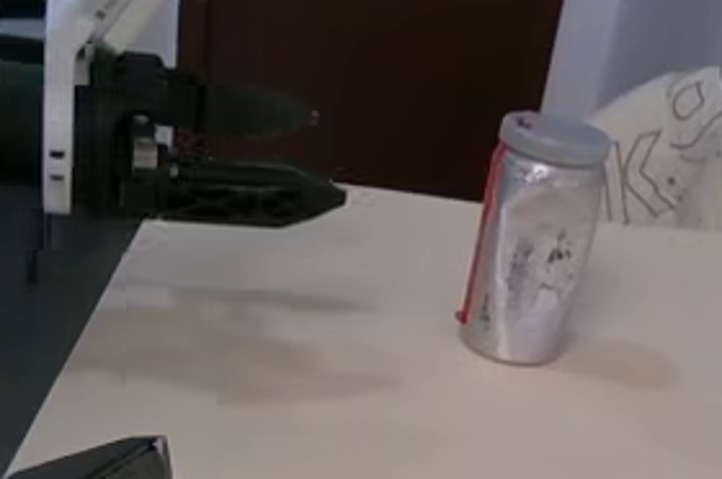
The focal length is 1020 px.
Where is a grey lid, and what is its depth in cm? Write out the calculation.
Pixel: (568, 142)
Endpoints: (501, 127), (606, 153)
Size in pixels = sqrt((606 - 501)^2 + (153 - 127)^2) = 108 px
True size ≈ 4.8 cm
Distance = focal length * true size / size in pixels = 1020 * 4.8 / 108 = 45.3 cm
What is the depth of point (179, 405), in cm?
39.9
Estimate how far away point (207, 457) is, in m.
0.374
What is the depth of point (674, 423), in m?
0.464
